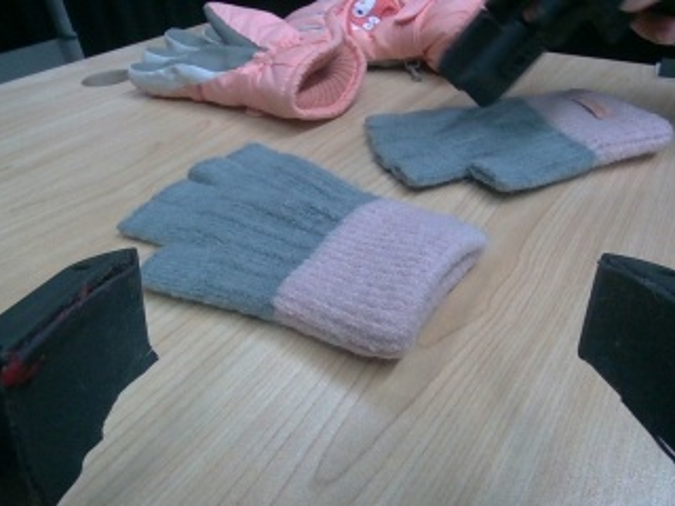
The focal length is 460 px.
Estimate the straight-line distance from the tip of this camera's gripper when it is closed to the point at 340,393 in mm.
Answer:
51

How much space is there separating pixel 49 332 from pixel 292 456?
0.087 meters

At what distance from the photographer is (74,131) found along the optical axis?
1.067ft

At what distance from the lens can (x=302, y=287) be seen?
167 millimetres

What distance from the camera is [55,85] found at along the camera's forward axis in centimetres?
41.1

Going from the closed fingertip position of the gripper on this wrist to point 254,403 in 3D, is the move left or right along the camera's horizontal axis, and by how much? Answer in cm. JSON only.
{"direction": "left", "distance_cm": 3.2}

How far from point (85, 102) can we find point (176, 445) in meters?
0.340

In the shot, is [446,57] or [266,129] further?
[266,129]

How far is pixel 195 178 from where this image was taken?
0.246 metres

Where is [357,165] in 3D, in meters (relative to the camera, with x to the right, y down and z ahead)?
(0.011, -0.051, 0.267)

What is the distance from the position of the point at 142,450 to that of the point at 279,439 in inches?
1.62

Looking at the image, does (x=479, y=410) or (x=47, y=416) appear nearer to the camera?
(x=47, y=416)

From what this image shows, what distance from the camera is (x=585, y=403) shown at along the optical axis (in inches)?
5.63

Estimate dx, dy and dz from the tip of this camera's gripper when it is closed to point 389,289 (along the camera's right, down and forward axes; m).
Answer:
(0.012, 0.005, 0.043)

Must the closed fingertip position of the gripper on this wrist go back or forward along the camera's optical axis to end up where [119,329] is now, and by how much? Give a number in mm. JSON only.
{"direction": "back", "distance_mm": 31}

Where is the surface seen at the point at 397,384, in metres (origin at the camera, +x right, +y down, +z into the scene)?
(0.020, 0.043, 0.150)

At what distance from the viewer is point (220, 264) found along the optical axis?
18.7cm

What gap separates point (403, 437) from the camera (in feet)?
0.446

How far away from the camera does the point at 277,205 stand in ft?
0.714

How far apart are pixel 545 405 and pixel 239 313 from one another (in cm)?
11.0

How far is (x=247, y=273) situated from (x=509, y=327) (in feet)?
0.330

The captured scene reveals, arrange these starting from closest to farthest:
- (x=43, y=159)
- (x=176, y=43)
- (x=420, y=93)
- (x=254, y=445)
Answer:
(x=254, y=445)
(x=43, y=159)
(x=420, y=93)
(x=176, y=43)

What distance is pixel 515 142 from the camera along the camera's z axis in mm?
261

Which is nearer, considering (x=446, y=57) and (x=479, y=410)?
(x=479, y=410)

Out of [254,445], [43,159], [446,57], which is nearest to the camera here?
[254,445]

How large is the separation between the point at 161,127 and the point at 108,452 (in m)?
0.248

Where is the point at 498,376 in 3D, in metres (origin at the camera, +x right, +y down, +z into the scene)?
(0.053, 0.040, 0.152)
